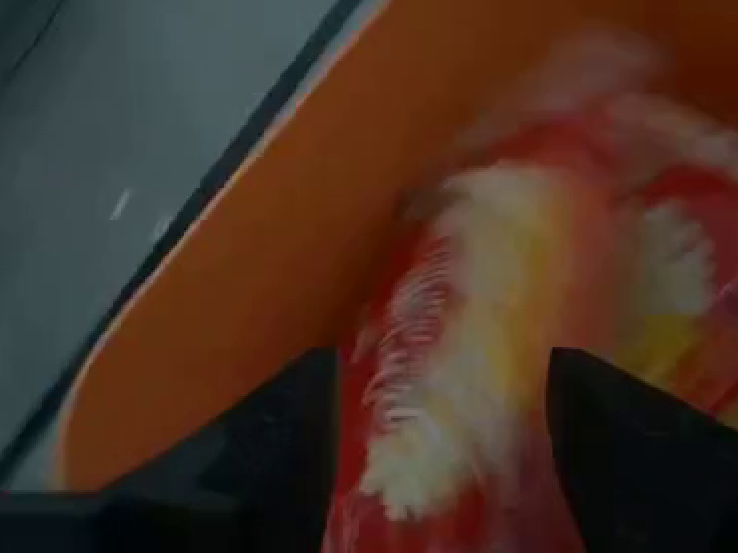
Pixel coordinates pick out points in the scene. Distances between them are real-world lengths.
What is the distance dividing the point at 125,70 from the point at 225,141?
18.74 inches

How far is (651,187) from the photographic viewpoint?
19.5cm

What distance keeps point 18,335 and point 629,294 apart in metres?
1.646

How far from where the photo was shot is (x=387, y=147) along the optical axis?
232mm

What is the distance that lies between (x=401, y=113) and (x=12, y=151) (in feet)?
6.289

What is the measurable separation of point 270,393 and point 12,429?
159.6 cm

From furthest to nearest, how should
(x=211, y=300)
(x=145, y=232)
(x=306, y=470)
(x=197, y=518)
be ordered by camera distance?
1. (x=145, y=232)
2. (x=211, y=300)
3. (x=306, y=470)
4. (x=197, y=518)

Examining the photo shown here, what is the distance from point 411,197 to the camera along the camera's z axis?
248 millimetres

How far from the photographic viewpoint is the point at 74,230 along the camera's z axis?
1.611m

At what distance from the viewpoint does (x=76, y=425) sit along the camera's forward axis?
18.7cm

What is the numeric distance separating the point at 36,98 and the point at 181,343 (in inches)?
77.75

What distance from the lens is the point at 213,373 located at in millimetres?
222

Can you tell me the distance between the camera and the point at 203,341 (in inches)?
8.41

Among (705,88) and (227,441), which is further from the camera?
(705,88)

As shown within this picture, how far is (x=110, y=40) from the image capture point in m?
1.858

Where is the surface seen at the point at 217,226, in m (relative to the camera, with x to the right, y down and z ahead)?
(-0.047, -0.015, 0.199)

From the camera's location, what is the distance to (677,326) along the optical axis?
0.579ft

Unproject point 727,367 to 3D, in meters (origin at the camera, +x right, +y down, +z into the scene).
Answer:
(0.097, 0.025, 0.170)

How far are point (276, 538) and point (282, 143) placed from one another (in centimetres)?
15.1

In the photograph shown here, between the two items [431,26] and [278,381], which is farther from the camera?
[431,26]

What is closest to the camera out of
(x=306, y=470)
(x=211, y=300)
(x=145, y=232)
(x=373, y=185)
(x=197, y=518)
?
(x=197, y=518)

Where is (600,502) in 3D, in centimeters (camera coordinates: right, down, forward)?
(3.1, 3.0, 8.5)
